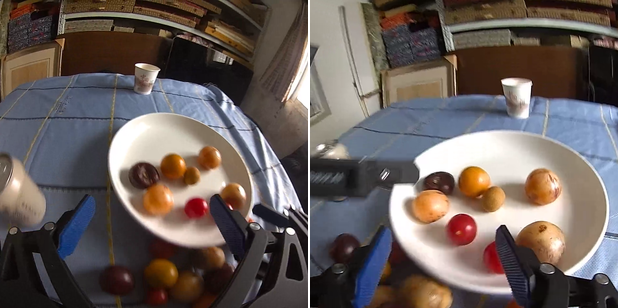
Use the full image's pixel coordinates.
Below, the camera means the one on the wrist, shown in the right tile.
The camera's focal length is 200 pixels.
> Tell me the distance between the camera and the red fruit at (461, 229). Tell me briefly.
Around 7.1 inches.
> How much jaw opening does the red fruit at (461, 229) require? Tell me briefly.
Maybe 1.1 inches.
